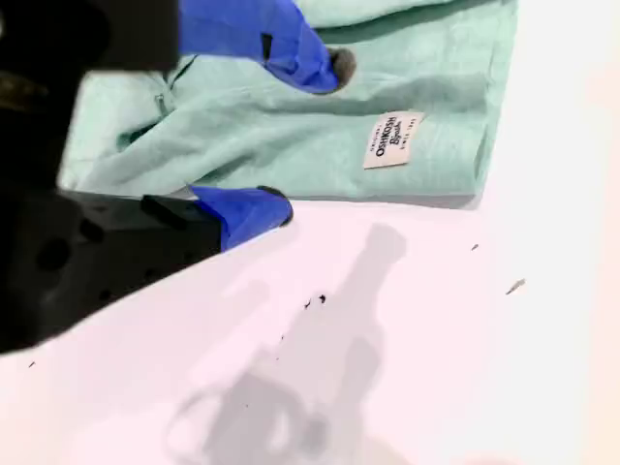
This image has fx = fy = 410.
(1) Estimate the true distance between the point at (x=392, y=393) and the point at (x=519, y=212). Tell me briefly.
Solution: 0.086m or so.
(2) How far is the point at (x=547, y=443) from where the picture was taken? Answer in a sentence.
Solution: The camera is 0.130m from the point at (x=547, y=443).
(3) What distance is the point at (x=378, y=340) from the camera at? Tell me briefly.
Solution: Around 0.162m.
